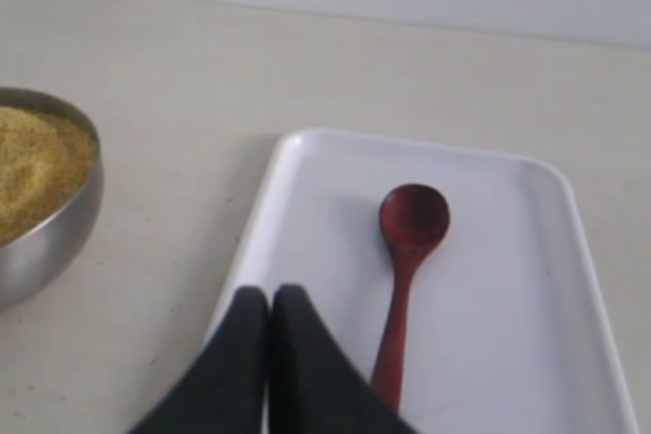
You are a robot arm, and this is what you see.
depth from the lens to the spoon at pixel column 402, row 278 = 0.359 m
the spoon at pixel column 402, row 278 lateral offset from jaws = right 0.071 m
